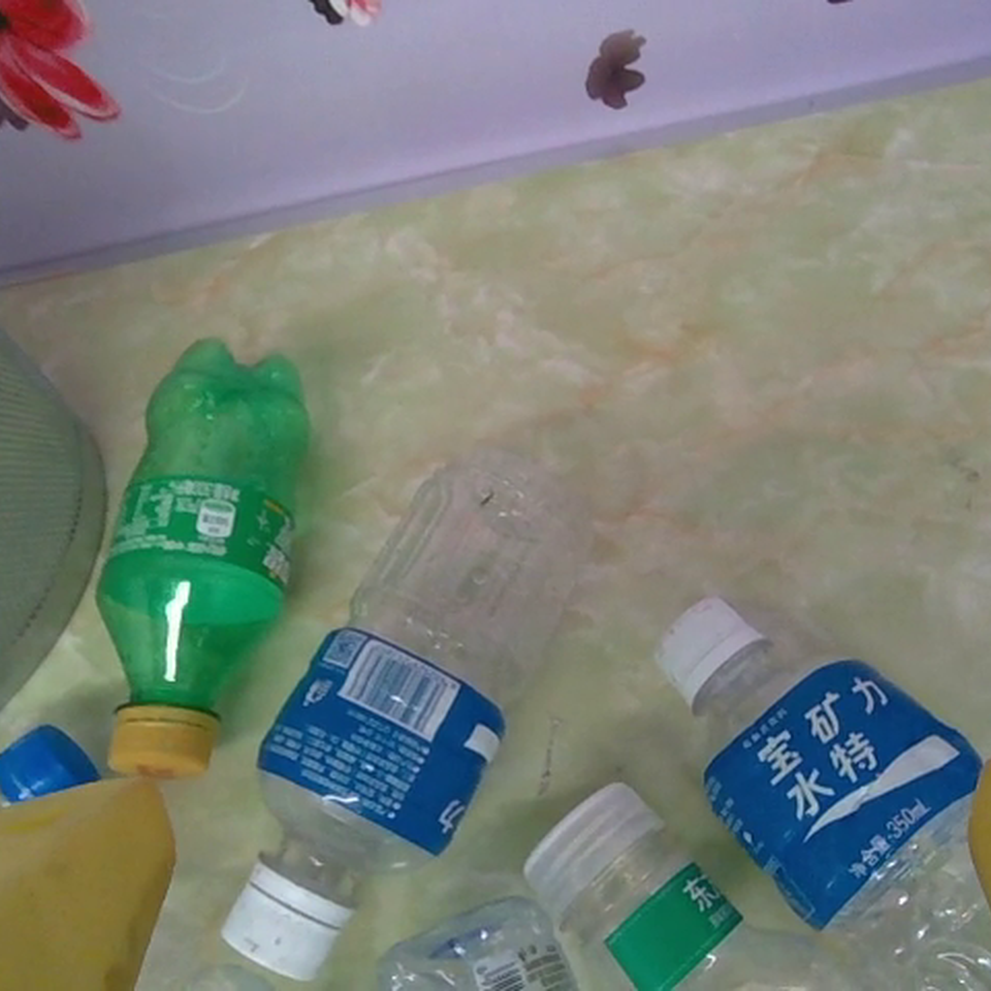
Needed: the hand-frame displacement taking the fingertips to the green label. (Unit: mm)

right 28 mm; down 110 mm; forward 67 mm

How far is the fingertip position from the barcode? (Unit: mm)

around 143 mm

